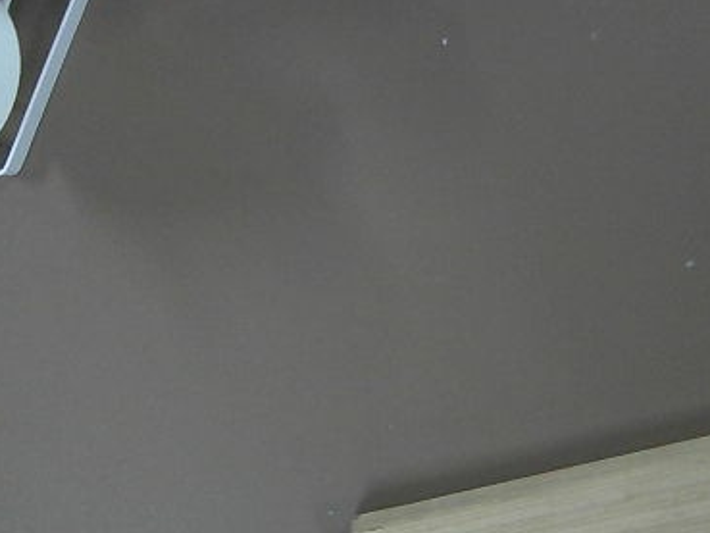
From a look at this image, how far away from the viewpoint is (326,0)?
0.365 m

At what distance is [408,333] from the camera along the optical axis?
14.93 inches

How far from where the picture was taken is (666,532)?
14.43 inches

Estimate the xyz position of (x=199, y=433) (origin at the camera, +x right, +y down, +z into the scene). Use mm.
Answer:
(-67, 72, 386)

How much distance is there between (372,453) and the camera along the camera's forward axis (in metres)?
0.385

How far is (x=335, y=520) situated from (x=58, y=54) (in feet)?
0.751

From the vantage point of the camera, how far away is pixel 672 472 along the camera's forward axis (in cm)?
36.5

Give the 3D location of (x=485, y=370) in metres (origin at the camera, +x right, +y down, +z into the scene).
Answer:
(0.055, 0.043, 0.380)

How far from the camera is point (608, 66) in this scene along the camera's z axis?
365 mm

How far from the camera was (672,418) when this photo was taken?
1.245ft

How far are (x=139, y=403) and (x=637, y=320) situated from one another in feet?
0.698

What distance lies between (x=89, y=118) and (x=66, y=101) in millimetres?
12

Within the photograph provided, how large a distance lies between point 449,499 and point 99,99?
0.730 feet

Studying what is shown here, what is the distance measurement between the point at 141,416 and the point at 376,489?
0.105 metres

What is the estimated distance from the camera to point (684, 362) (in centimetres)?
37.7

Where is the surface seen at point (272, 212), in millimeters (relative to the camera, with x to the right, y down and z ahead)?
(-35, -23, 375)

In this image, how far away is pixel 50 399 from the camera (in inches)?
15.21

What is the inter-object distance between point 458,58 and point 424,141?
0.037m
